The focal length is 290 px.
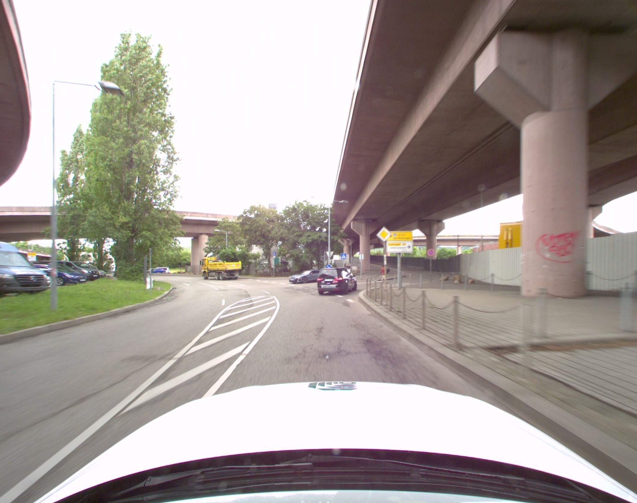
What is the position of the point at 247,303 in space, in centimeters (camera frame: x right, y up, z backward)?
(-367, -265, -1516)

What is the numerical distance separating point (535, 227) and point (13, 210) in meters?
73.0

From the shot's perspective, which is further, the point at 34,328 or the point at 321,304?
the point at 321,304

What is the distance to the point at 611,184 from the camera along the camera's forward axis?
3232 cm

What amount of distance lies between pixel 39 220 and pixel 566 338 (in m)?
75.1

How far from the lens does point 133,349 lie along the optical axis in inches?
247

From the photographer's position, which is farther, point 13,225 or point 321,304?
point 13,225

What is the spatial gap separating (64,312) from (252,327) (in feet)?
23.2

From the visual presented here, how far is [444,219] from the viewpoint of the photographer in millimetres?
58649

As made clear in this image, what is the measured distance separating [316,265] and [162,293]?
3721 cm

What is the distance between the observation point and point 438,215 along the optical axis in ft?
175

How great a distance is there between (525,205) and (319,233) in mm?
34410

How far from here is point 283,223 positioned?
156ft

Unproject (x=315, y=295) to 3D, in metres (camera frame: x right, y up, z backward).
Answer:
(-0.19, -2.73, -18.09)

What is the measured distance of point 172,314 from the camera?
1156 cm

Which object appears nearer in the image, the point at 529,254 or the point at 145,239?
the point at 529,254

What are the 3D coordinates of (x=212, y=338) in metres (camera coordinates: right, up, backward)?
(-2.56, -2.09, -7.07)

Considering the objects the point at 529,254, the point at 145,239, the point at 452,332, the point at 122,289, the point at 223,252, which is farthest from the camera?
the point at 223,252

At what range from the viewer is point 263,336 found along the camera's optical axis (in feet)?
23.0

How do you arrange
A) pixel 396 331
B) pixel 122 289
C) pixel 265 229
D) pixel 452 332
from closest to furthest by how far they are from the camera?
pixel 452 332
pixel 396 331
pixel 122 289
pixel 265 229

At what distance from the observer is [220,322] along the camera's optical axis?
30.6ft

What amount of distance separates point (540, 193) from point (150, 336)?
1374 centimetres

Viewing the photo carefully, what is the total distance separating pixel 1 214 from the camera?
171 feet
